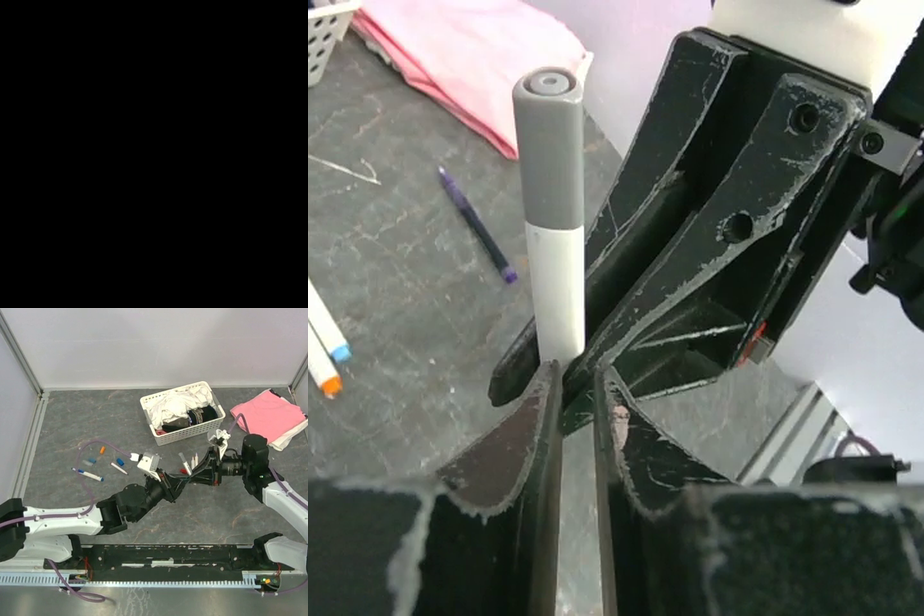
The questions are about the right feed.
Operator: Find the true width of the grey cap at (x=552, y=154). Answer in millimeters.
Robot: 12 mm.
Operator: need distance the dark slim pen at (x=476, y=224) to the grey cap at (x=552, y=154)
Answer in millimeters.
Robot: 376 mm.
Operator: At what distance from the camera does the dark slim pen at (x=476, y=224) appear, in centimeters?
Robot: 46.7 cm.
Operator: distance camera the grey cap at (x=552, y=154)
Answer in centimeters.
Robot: 10.4 cm.
